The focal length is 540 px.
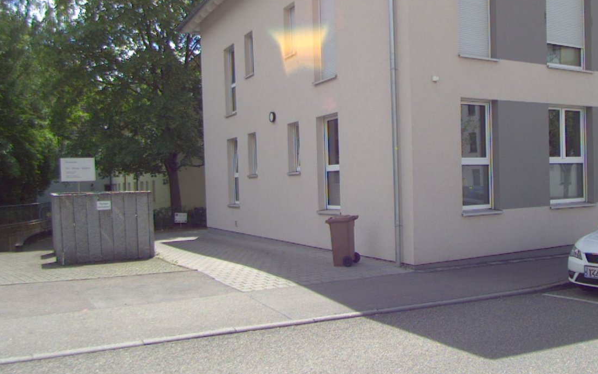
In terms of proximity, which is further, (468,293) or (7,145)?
(7,145)

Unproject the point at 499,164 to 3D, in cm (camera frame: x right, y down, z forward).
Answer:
(405, -44, 1063)

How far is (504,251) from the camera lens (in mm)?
10716

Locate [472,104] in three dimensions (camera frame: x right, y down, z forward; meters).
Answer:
(4.06, -1.86, 12.32)

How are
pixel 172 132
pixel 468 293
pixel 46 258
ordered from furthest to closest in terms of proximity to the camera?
pixel 172 132 → pixel 46 258 → pixel 468 293

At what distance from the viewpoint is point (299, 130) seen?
13.3 meters

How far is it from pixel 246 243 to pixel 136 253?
9.17 ft

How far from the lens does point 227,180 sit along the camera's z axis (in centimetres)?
1849

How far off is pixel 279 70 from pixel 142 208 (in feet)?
15.9

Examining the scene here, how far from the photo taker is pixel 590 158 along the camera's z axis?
11952 mm

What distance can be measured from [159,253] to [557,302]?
27.3 feet

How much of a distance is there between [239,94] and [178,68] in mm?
7493

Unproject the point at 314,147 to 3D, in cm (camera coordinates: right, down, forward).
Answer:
(39, -88, 1280)

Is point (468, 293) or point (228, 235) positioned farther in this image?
point (228, 235)

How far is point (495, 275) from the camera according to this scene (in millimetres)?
8846

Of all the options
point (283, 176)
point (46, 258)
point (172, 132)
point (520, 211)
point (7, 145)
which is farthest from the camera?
point (7, 145)

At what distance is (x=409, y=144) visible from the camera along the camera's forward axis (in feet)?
31.5

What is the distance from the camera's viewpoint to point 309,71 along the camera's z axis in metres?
12.8

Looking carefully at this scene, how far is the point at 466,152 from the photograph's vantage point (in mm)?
10496

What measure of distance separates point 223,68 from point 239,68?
183cm

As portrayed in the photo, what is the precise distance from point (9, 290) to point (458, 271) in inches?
275

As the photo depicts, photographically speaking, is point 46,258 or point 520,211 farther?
point 46,258

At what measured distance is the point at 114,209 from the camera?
12.7 m
